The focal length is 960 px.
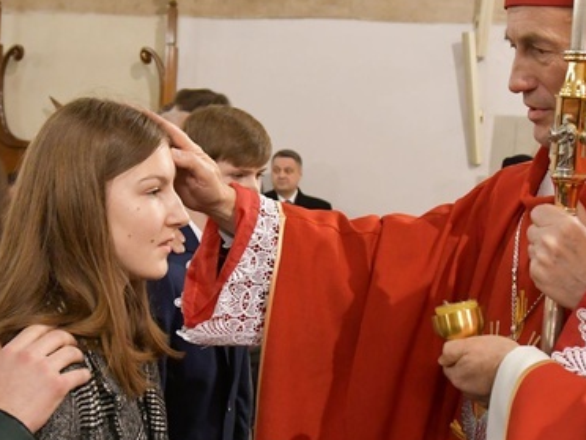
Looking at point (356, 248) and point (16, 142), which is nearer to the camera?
point (356, 248)

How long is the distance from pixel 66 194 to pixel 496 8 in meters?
5.52

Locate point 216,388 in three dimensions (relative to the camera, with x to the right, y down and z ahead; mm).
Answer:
(-233, 513, 2886)

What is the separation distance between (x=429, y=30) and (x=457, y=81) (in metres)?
0.41

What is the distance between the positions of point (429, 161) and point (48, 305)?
17.2 feet

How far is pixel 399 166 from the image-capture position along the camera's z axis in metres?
6.75

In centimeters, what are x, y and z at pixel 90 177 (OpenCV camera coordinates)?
(-38, -8, 177)

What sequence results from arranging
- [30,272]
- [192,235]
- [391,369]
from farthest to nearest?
[192,235] → [391,369] → [30,272]

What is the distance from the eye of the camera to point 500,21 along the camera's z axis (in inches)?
263

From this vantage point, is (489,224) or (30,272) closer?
(30,272)

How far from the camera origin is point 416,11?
22.3 feet

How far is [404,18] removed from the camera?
6.80 m

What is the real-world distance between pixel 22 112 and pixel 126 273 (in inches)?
229

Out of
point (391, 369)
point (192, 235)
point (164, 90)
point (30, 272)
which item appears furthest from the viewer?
point (164, 90)

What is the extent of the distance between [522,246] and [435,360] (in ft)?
0.98

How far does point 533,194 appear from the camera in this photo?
6.71 ft

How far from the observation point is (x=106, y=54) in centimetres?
717

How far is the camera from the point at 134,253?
1790 mm

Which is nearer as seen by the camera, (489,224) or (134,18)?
(489,224)

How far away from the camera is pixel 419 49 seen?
6740 mm

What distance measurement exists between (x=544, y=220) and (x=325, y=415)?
711 millimetres

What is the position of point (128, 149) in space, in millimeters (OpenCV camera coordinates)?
(-312, -134, 1818)

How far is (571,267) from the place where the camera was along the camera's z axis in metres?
1.60
